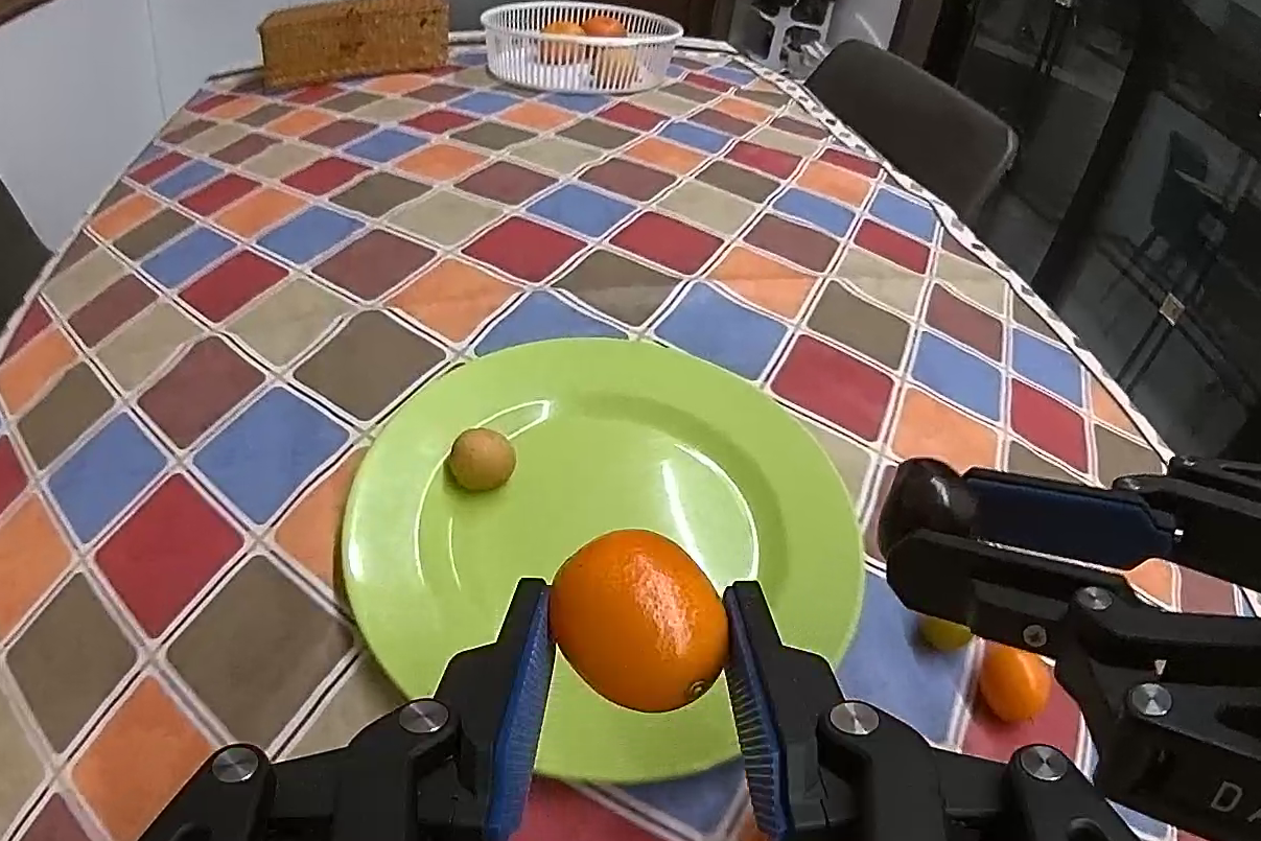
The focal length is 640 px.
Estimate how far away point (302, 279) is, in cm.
38.5
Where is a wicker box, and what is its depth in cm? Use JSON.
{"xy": [353, 34], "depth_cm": 65.0}
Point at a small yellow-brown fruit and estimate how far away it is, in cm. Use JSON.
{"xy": [480, 459], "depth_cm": 27.0}
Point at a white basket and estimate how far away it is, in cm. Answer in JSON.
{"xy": [582, 43], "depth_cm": 61.7}
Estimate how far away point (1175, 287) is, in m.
0.983
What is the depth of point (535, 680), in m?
0.100
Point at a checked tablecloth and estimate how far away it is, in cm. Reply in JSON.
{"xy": [395, 247], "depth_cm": 41.9}
